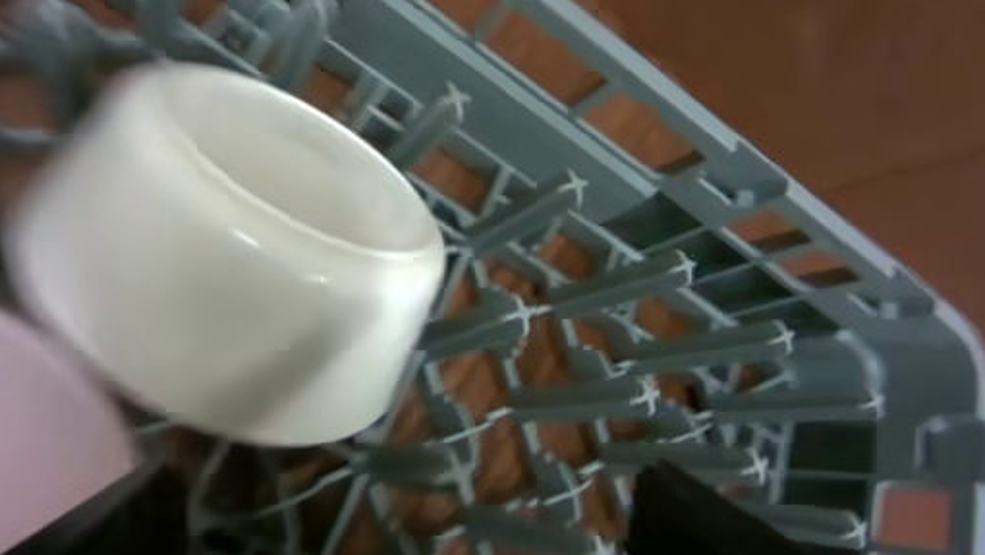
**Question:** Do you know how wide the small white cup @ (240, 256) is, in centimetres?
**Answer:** Around 10.1 centimetres.

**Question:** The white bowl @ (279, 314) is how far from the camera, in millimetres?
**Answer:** Around 145 millimetres.

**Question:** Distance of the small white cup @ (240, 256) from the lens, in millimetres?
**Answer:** Around 140 millimetres.

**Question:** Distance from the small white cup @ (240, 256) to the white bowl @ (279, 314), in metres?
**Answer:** Around 0.016 metres.

